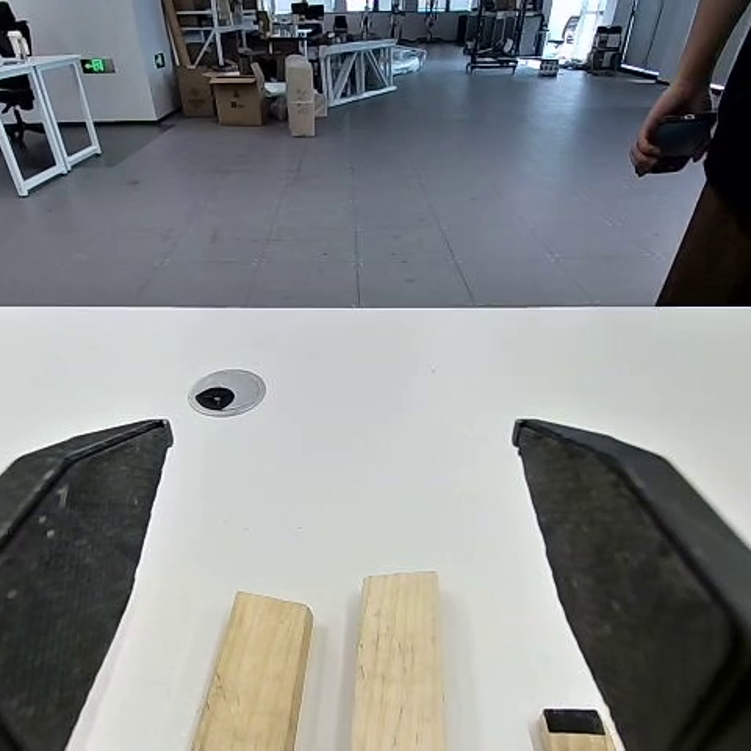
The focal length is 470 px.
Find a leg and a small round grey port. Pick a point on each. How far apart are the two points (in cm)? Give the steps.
Leg: at (725, 265), depth ≈ 77.0 cm
Small round grey port: at (229, 391), depth ≈ 34.6 cm
Gap in the image plane ≈ 73.4 cm
Depth gap = 77.0 - 34.6 = 42.4 cm
Distance = √(gap in the image plane² + depth gap²) = √(73.4² + 42.4²) = 84.8 cm
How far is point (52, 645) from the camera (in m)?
0.065
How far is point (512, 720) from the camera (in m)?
0.190
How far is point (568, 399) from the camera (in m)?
0.335
